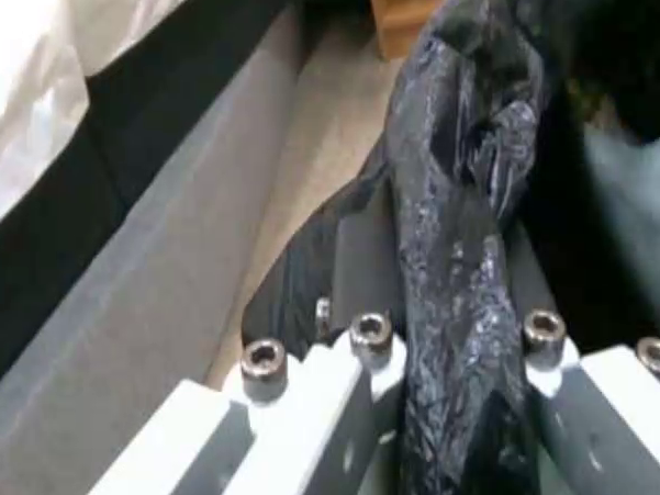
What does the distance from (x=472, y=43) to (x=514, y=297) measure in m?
0.050

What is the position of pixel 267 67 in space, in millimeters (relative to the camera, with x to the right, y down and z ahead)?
(-105, -236, 925)

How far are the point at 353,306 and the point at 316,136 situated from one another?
3.078 ft

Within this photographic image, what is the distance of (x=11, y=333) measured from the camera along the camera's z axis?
1.560 feet

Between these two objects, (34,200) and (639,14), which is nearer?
(639,14)

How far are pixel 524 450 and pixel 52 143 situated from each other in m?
0.465

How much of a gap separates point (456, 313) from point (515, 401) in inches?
0.61

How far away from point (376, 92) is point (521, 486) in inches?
40.38

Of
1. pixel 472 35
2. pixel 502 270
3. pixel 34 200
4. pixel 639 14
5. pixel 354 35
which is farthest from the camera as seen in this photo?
pixel 354 35

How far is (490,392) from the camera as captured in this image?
84mm

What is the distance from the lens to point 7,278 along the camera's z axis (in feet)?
1.537

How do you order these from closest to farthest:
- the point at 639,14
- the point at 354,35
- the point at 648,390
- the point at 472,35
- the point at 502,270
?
the point at 648,390, the point at 502,270, the point at 472,35, the point at 639,14, the point at 354,35

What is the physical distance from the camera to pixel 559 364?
9.1 cm

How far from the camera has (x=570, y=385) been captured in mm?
83

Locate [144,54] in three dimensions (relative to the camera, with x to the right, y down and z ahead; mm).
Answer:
(-207, -165, 611)

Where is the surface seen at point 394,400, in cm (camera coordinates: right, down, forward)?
(1.2, 2.0, 9.3)

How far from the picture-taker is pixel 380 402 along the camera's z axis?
9.2 cm

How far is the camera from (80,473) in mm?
512

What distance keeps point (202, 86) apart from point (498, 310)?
67.9 cm

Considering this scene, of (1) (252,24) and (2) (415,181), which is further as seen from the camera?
(1) (252,24)

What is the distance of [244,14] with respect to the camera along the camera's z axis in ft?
2.715

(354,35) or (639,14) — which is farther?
(354,35)

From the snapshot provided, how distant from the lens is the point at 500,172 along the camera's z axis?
11.7 centimetres
